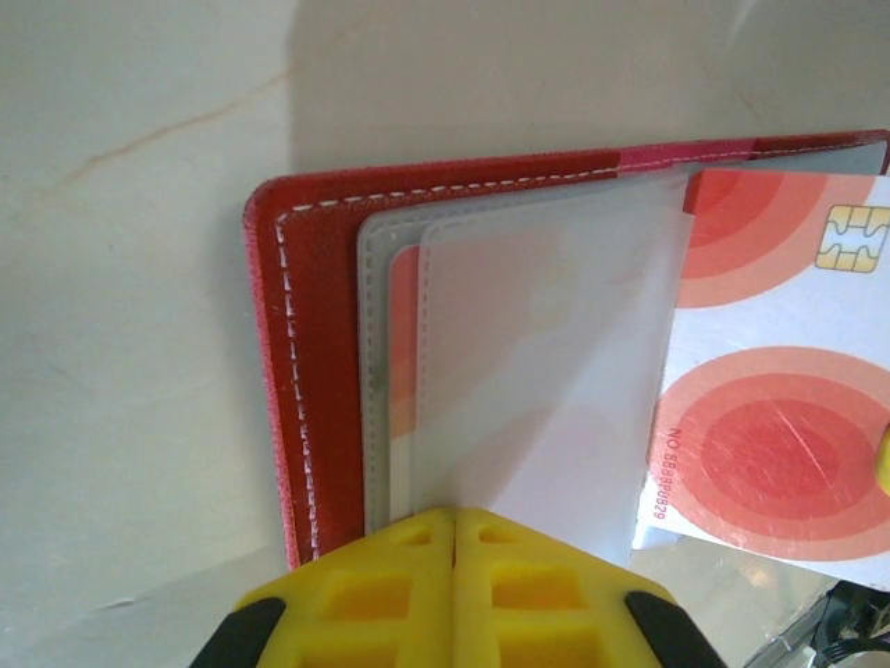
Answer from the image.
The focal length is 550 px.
What is the Euclidean distance from the gripper fingertips to the red card holder at (303, 219) in centimeters? A rough figure will do. The red card holder at (303, 219) is 6 cm away.
